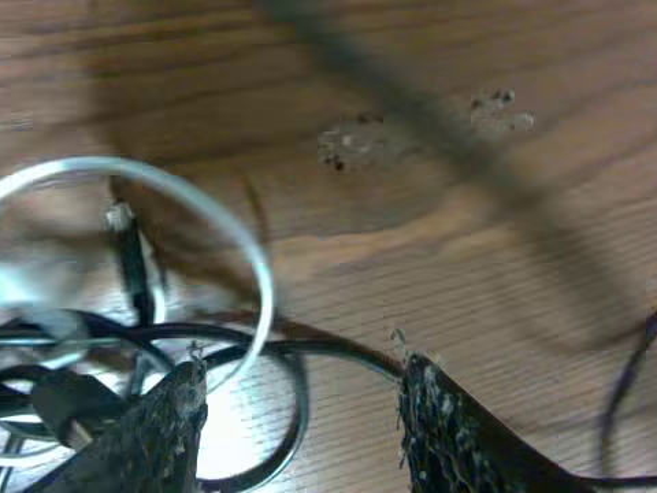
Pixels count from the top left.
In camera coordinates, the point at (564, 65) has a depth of 17 centimeters.
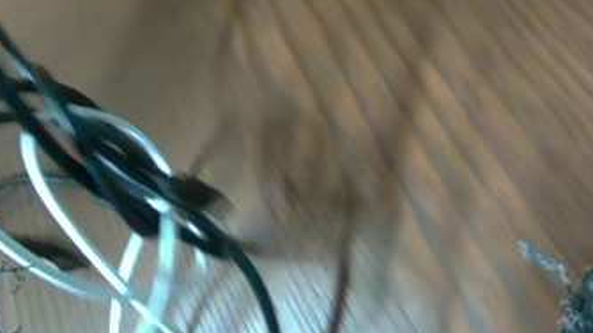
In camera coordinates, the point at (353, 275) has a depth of 21 centimeters.
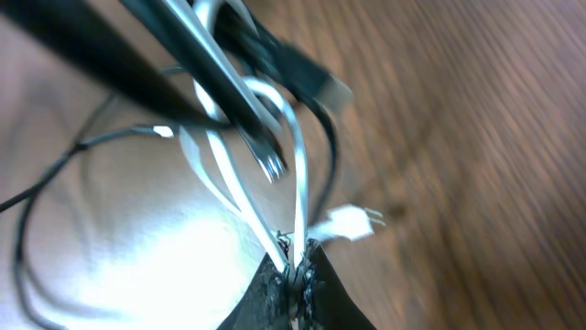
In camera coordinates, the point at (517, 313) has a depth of 15 centimeters.
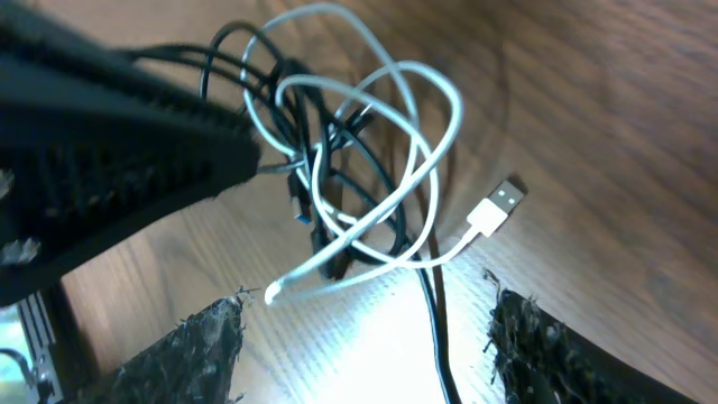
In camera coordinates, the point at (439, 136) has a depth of 20 centimeters.
